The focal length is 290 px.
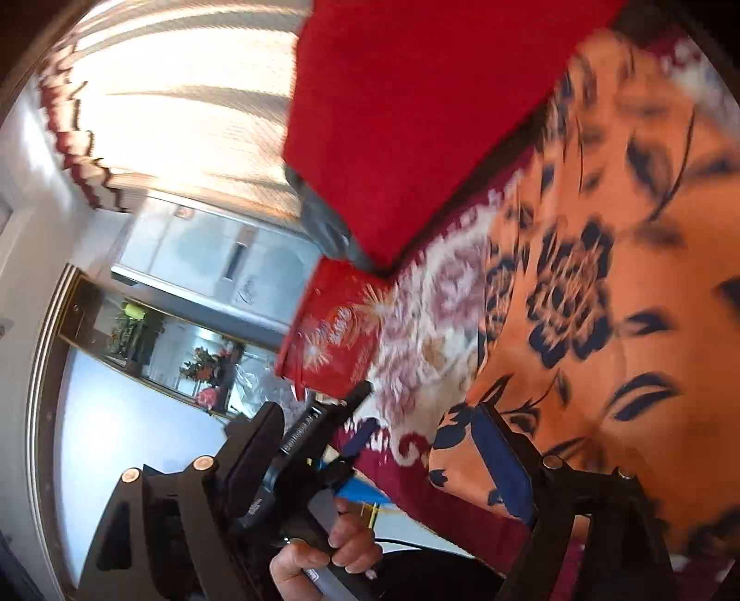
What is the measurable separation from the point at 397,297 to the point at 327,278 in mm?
177

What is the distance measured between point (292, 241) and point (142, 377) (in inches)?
54.15

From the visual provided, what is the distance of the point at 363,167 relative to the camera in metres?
0.59

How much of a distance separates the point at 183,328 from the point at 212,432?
70.0 cm

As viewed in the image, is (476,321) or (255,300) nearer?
(476,321)

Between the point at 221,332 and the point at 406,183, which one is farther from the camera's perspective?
the point at 221,332

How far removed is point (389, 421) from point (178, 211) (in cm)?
153.0

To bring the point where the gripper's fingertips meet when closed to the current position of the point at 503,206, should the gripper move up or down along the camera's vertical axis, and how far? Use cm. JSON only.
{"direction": "up", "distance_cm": 17.7}

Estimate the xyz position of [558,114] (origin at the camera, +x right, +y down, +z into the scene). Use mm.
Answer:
(197, -226, 193)

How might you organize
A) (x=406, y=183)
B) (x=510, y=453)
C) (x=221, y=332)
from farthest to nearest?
(x=221, y=332) > (x=406, y=183) > (x=510, y=453)

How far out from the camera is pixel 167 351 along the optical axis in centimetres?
151.0

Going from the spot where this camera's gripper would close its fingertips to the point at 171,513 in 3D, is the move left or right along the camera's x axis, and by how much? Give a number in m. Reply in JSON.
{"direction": "left", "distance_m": 0.059}

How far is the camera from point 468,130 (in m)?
0.36

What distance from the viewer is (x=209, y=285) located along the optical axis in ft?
4.00

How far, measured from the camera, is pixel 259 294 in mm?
1295

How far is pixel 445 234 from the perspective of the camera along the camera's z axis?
0.44 m

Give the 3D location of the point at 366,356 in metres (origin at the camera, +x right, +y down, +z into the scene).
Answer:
(-0.019, 0.072, 0.642)

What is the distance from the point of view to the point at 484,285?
28.8 centimetres

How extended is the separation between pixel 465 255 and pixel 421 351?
141 mm

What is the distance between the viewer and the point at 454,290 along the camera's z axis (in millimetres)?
347

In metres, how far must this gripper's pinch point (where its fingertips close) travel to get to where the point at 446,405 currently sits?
0.18

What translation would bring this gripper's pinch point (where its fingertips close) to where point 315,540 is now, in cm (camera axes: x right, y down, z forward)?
(-4.8, 13.5, 4.6)

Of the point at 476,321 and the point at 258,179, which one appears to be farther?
the point at 258,179

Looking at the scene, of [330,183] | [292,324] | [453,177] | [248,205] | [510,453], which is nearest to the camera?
[510,453]

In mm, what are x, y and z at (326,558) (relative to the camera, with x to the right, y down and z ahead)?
(-38, 183, 165)

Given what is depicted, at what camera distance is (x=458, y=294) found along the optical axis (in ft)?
1.10

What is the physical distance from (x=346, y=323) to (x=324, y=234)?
2.143 ft
